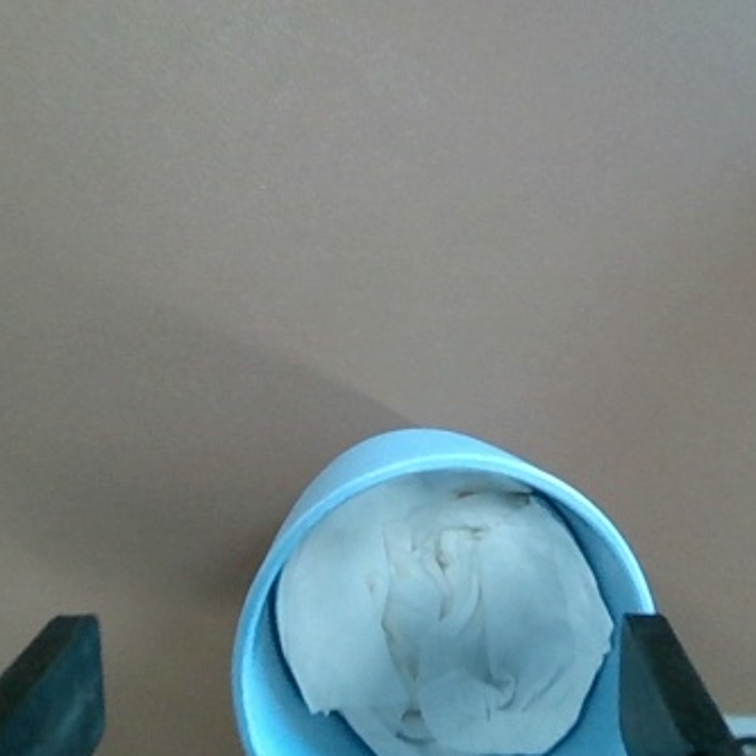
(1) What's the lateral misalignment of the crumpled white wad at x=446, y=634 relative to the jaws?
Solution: 1.6 centimeters right
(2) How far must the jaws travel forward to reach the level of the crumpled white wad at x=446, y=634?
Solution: about 2.1 centimeters
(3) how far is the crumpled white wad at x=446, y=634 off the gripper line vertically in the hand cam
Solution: 1.1 centimeters down
